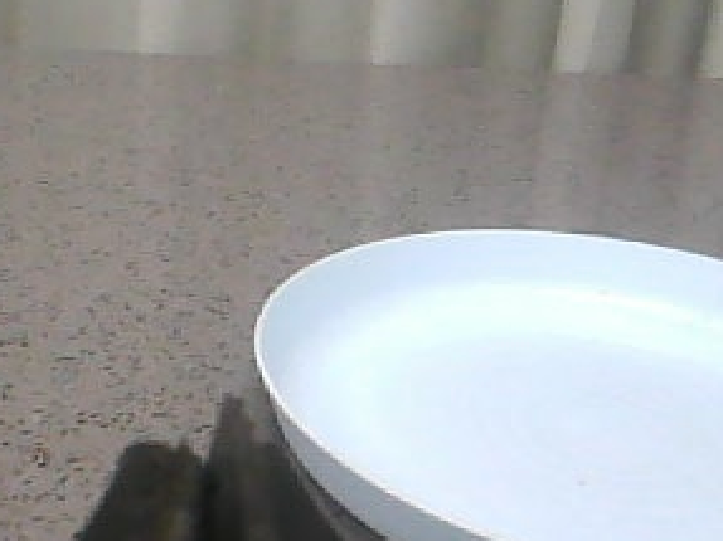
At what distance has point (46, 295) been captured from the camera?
37.7 centimetres

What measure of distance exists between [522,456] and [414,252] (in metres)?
0.10

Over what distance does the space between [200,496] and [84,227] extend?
33.4 cm

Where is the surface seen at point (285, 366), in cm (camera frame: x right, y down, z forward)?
(-2.0, 2.6, 32.9)

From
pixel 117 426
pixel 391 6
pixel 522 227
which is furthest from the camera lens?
pixel 391 6

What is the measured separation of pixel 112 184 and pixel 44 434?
0.20m

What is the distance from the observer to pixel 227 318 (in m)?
0.38

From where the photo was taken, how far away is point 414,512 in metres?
0.26

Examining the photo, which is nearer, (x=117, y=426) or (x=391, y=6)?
(x=117, y=426)

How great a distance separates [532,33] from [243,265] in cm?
37.6

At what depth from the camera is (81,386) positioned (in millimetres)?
326

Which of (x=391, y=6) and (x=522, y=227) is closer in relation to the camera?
(x=522, y=227)

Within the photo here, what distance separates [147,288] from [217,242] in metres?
0.05

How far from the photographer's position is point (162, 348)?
0.35 m

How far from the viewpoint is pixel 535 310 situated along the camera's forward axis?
0.40 metres

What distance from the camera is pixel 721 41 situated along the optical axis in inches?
29.50

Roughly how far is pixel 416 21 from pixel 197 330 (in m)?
0.39

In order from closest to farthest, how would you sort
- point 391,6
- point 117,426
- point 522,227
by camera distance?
1. point 117,426
2. point 522,227
3. point 391,6

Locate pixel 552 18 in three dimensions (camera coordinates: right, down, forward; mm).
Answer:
(110, -146, 734)

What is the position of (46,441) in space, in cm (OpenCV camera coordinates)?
(-7.7, 4.2, 29.9)

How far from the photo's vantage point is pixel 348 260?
0.38m

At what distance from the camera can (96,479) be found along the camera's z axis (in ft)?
0.94
